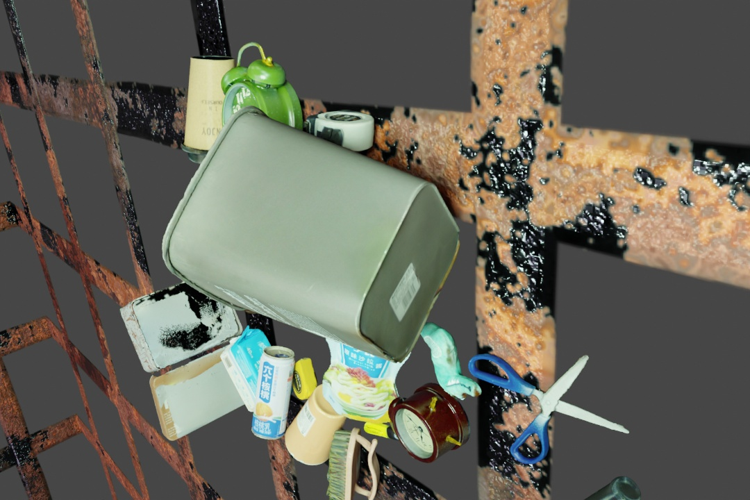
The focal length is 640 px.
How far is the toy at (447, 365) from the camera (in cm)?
70.1
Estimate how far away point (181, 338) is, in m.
1.08
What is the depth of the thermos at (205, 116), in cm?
88.5
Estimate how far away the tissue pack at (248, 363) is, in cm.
107.3
